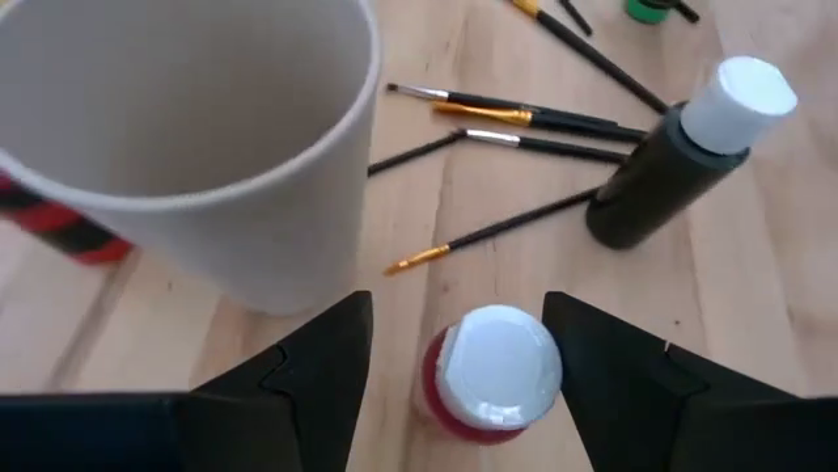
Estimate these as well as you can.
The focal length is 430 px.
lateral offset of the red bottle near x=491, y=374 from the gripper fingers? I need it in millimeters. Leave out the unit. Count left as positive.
-5

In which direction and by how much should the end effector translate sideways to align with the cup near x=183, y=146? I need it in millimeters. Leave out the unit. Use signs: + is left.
94

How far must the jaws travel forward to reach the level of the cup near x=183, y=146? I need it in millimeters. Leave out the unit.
54

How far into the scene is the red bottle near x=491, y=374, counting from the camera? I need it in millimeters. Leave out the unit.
94

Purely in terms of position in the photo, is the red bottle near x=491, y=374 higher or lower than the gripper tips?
lower

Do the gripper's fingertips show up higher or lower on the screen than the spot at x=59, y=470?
higher

